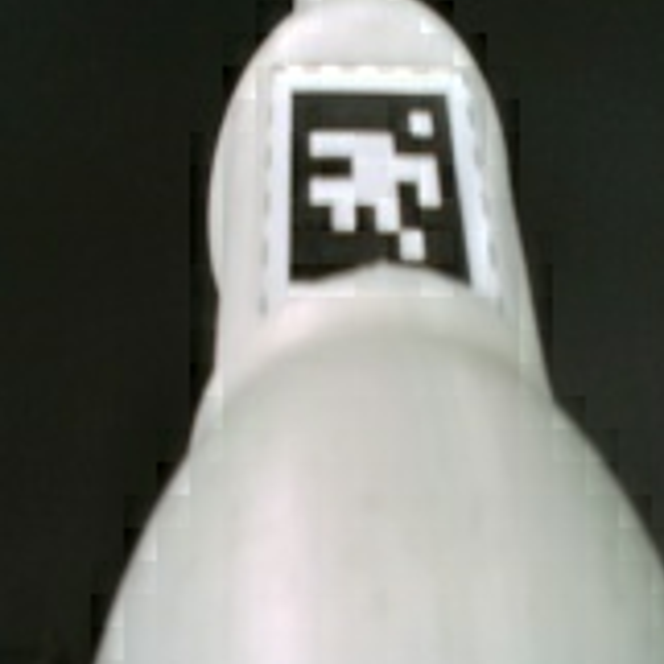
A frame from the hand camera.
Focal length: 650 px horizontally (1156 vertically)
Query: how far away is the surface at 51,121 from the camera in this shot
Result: 0.132 metres
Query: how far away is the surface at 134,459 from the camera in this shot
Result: 0.108 metres
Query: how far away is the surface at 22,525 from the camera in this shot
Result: 0.103 metres
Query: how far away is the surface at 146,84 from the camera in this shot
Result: 0.138 metres
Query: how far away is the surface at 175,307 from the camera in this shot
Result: 0.119 metres
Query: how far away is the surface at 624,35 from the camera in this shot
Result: 0.155 metres
